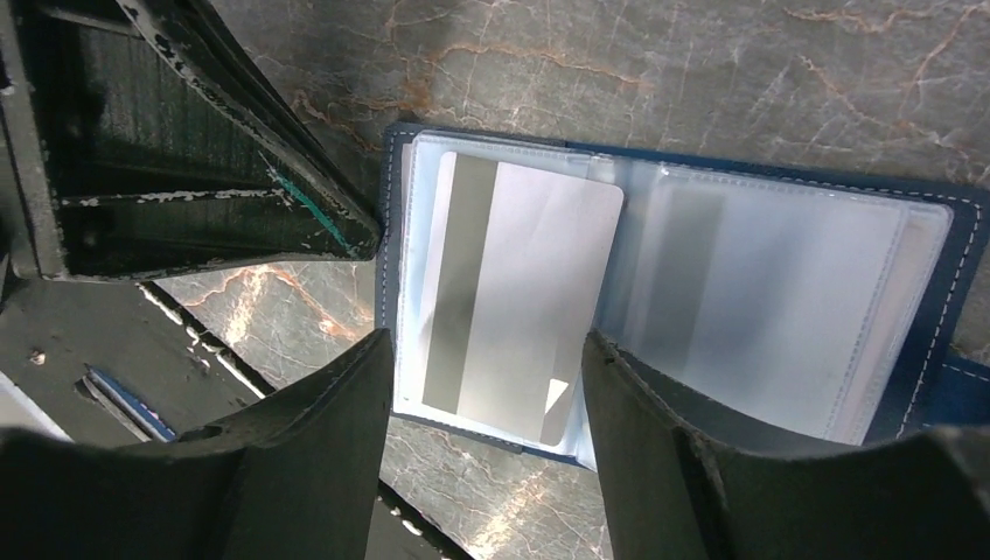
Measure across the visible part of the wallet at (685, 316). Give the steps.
True size ≈ 16.5 cm
Endpoints: (377, 281), (948, 346)
Size in pixels = sqrt((948 - 377)^2 + (346 - 281)^2) = 575 px
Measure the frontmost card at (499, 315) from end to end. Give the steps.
True size ≈ 8.6 cm
Endpoints: (475, 420), (534, 169)
Size in pixels = sqrt((534 - 475)^2 + (420 - 169)^2) = 258 px
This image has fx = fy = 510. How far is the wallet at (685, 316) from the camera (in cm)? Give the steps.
Distance = focal length * true size / size in pixels = 510 * 16.5 / 575 = 14.6 cm
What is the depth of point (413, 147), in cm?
16.1
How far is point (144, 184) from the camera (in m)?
0.124
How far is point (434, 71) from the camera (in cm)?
15.6
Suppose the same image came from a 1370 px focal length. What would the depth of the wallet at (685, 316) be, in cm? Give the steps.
Distance = focal length * true size / size in pixels = 1370 * 16.5 / 575 = 39.3 cm
